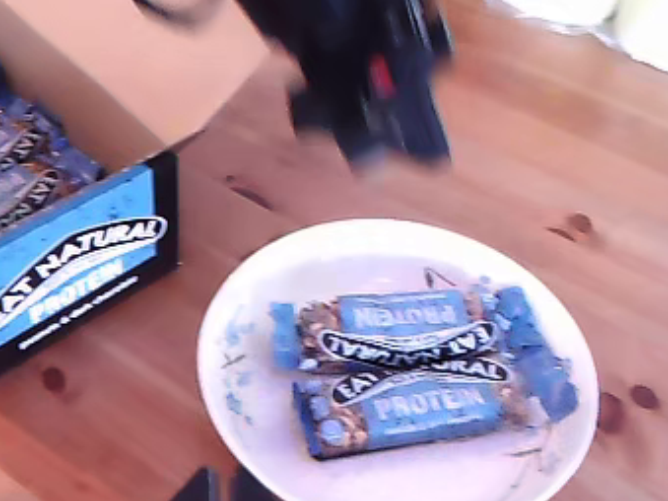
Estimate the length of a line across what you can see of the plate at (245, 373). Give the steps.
Physical size ≈ 19.3 cm
Edge pixels: (200, 381), (596, 381)
Size in pixels = 596 - 200 = 396 px
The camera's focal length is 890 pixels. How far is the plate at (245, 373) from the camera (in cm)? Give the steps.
Distance = focal length × physical size / size in pixels = 890 × 19.3 / 396 = 43.4 cm
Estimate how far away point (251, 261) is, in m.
0.481
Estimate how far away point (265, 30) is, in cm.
30.1
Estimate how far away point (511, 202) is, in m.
0.568
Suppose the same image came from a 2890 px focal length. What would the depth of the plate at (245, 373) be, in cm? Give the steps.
Distance = focal length × physical size / size in pixels = 2890 × 19.3 / 396 = 140.9 cm
